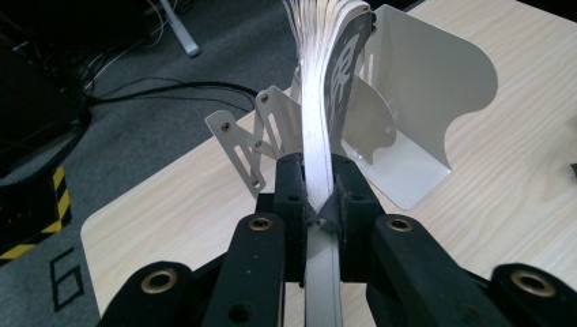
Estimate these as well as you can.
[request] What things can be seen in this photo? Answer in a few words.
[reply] Gripper, book, metal bookends, table, cables, floor
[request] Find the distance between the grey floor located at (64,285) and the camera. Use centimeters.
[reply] 108.0
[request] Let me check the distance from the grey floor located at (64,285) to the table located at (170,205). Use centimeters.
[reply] 101.1
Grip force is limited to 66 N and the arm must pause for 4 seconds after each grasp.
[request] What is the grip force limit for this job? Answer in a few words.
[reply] 66 N
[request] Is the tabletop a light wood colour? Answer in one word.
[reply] Yes
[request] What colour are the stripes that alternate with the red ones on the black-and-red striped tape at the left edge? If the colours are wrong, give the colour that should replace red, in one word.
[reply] Yellow
